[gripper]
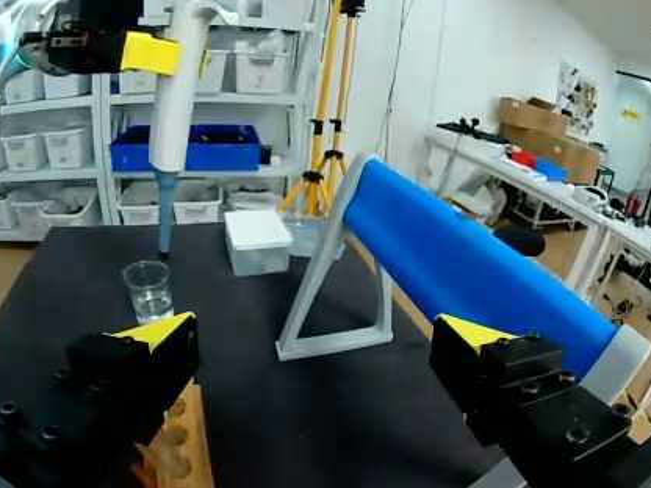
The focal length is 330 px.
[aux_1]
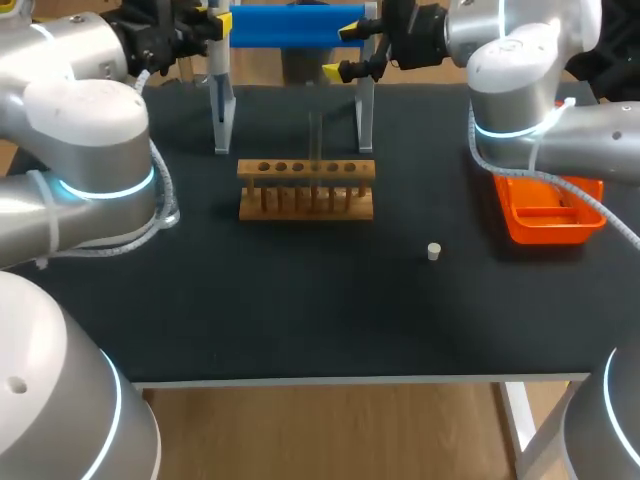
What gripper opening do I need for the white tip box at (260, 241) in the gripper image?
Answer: 4.4 in
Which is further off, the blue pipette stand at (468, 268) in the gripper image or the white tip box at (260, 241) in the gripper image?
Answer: The white tip box
